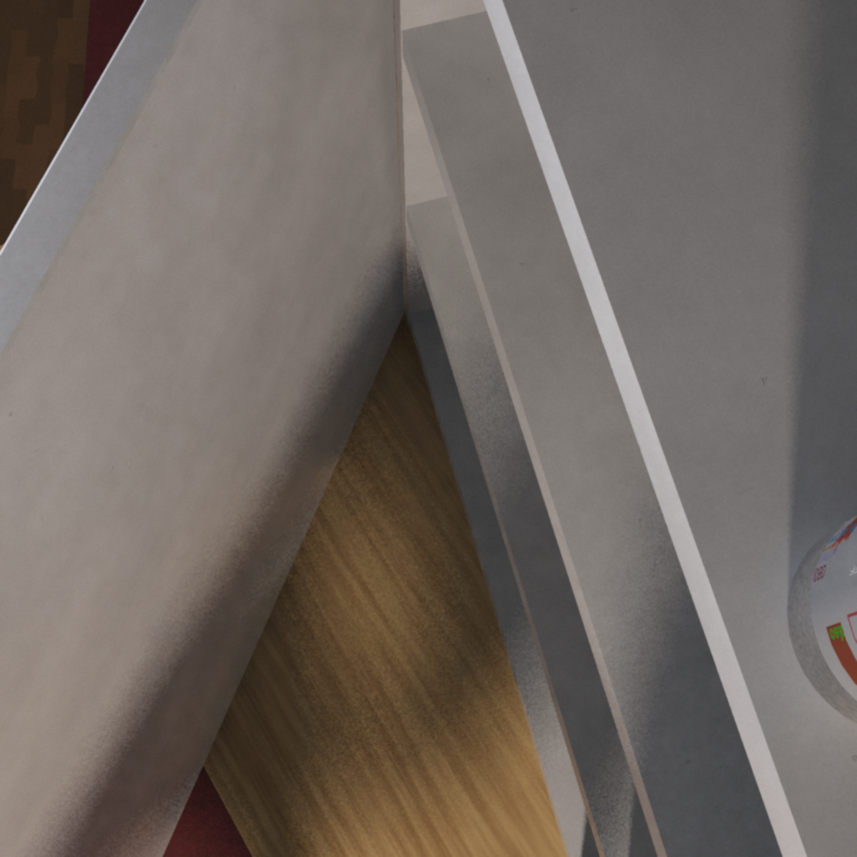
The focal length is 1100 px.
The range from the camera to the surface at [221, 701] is 64 cm.
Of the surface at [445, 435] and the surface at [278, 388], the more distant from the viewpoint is the surface at [445, 435].
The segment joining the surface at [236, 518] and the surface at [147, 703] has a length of 9 cm.
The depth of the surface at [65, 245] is 26 cm.
